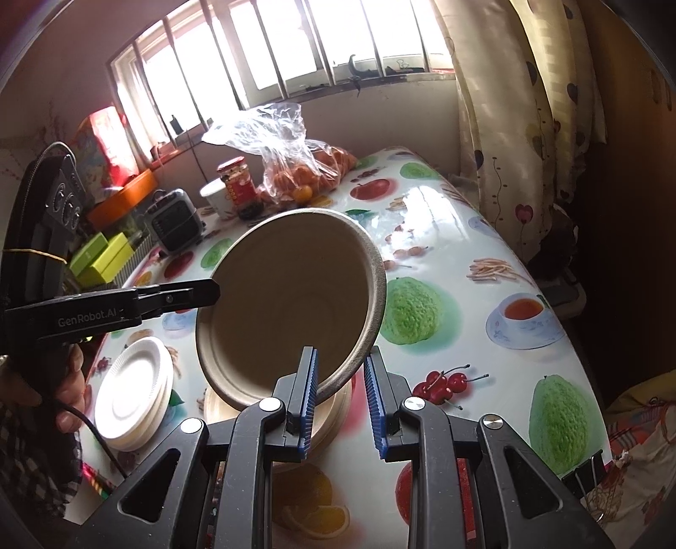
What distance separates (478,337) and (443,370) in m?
0.05

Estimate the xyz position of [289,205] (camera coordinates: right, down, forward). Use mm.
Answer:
(-103, -176, 532)

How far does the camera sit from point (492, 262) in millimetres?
270

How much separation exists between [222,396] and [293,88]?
79.4 cm

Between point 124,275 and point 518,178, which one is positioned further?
point 124,275

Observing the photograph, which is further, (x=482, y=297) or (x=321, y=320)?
(x=482, y=297)

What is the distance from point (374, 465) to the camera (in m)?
0.17

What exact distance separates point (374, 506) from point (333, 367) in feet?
0.40

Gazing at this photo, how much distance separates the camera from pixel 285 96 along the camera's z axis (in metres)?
0.59

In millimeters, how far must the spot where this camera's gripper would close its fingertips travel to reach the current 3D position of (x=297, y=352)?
58

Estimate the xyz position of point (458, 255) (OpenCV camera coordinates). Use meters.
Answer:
(0.150, -0.039, 0.297)

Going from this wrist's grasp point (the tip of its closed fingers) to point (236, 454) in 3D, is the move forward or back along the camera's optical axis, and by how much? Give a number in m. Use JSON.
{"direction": "back", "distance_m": 0.074}

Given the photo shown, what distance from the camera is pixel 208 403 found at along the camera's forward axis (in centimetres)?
19.5

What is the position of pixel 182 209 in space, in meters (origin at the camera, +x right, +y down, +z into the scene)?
(-0.347, -0.174, 0.491)

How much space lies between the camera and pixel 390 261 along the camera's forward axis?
331mm

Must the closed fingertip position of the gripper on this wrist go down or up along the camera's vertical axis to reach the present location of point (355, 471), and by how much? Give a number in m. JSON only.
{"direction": "down", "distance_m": 0.110}

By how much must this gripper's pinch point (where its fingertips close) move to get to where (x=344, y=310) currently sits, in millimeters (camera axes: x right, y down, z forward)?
(3, -21, 44)

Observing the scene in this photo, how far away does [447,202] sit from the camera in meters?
0.38

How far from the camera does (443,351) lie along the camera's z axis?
0.22 meters

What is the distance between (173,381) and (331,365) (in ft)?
0.82

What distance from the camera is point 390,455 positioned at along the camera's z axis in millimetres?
67

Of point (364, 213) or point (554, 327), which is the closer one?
point (554, 327)

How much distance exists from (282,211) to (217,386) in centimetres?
45.0

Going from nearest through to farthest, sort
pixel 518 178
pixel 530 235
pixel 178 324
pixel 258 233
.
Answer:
pixel 258 233 < pixel 178 324 < pixel 518 178 < pixel 530 235

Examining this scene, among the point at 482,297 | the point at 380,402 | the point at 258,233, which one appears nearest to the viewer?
the point at 380,402

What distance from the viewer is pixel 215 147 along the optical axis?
0.68 m

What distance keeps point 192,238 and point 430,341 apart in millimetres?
554
